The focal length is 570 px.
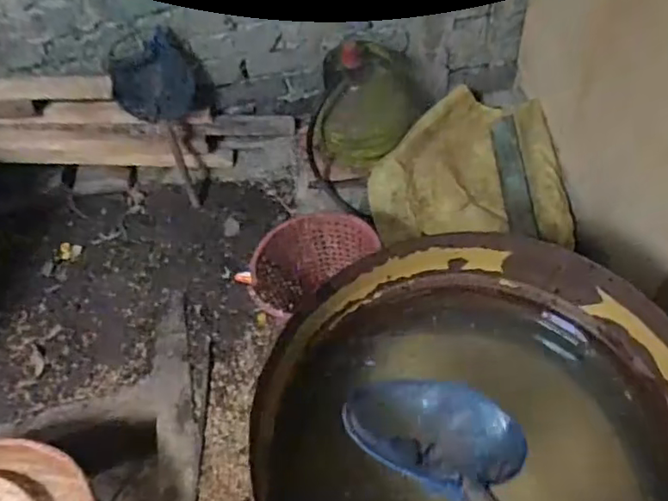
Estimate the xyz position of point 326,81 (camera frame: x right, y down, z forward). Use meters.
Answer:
(-0.018, -0.442, 1.502)

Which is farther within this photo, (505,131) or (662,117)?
(505,131)

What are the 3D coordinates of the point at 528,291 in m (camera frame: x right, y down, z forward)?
(0.318, 0.067, 0.930)

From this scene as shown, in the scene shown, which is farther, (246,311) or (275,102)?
(275,102)

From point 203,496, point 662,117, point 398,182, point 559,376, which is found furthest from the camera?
point 398,182

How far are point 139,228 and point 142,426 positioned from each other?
576 millimetres

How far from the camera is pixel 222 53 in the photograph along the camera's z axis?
157.1cm

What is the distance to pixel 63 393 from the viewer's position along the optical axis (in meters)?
1.470

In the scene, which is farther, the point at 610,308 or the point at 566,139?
the point at 566,139

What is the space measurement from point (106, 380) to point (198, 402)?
0.861 ft

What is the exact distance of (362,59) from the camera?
5.000ft

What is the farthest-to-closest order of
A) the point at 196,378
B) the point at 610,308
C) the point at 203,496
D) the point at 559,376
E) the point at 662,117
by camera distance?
the point at 196,378, the point at 203,496, the point at 662,117, the point at 559,376, the point at 610,308

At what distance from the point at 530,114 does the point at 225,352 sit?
1.091 meters

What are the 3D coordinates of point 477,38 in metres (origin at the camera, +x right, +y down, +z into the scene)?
(0.412, -0.610, 1.636)

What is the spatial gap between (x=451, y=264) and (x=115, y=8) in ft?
3.559

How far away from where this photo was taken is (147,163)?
5.701 ft

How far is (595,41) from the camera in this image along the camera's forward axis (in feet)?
4.418

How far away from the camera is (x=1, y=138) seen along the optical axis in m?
1.623

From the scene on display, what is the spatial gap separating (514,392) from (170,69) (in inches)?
46.62

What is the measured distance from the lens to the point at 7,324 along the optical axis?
1.560m

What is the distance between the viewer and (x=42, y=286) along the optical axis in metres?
1.628

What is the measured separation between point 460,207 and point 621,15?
590 mm

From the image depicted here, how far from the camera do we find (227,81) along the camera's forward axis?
1.629 meters
